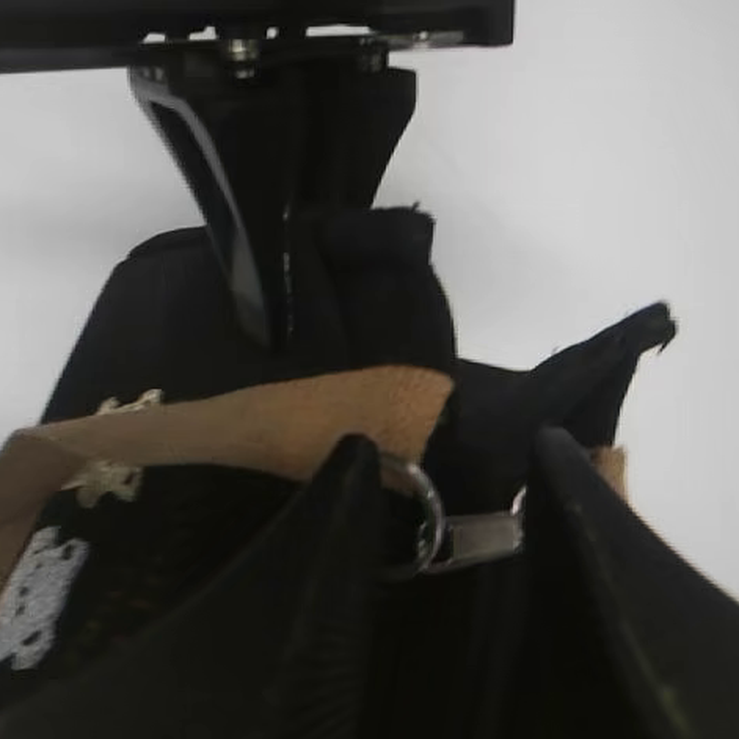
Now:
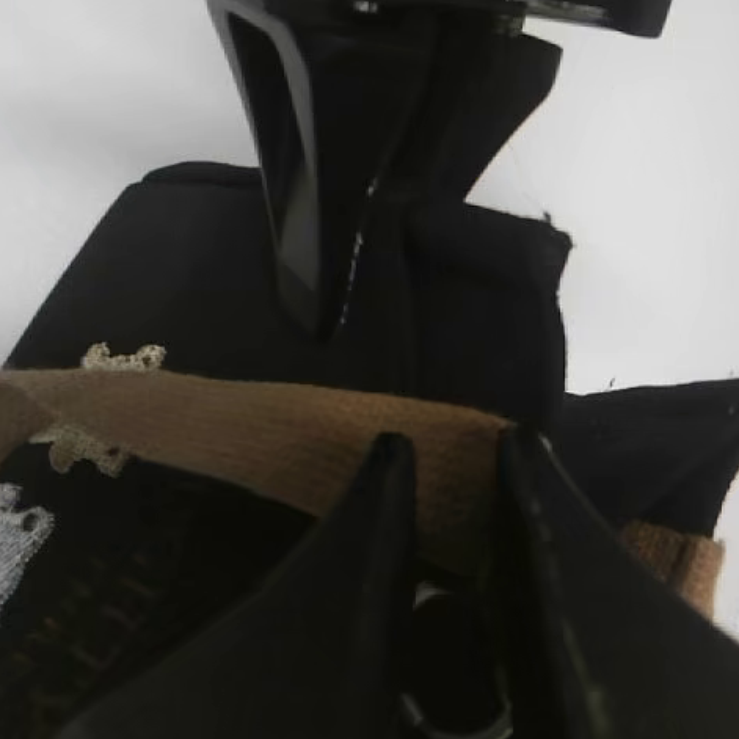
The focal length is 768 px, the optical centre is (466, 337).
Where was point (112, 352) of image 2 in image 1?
[119, 403]
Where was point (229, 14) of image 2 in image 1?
[151, 103]
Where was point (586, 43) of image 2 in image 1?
[505, 67]
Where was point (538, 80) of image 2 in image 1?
[403, 103]
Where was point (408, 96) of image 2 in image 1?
[295, 137]
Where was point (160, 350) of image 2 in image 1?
[158, 392]
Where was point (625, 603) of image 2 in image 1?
on the gripper
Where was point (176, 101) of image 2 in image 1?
[146, 187]
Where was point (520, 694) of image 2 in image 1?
on the gripper
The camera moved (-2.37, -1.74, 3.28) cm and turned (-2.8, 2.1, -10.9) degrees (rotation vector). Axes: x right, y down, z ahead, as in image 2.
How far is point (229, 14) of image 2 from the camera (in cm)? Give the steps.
Match in image 1: (151, 103)
Lens distortion: small
With the camera's turn undone = (151, 103) rotated by (2.8, -2.1, 10.9) degrees = (167, -3)
Disparity in x = 167 − 229 = -62 px
Pixels from centre = 167 − 466 = -299 px
Depth = (focal length × move right − pixels from centre × move ahead) ÷ disparity = (768 × (-2.37) − (-299) × 3.28) ÷ (-62) = (-1820.16 − (-980.72)) ÷ (-62) = -839.44 ÷ (-62) = 13.5 cm
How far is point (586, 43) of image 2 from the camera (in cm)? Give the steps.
Match in image 1: (505, 67)
Lens distortion: small
With the camera's turn undone = (505, 67) rotated by (2.8, -2.1, 10.9) degrees = (532, 35)
Disparity in x = 532 − 586 = -54 px
Pixels from centre = 532 − 466 = 66 px
Depth = (focal length × move right − pixels from centre × move ahead) ÷ disparity = (768 × (-2.37) − 66 × 3.28) ÷ (-54) = (-1820.16 − 216.48) ÷ (-54) = -2036.64 ÷ (-54) = 37.7 cm
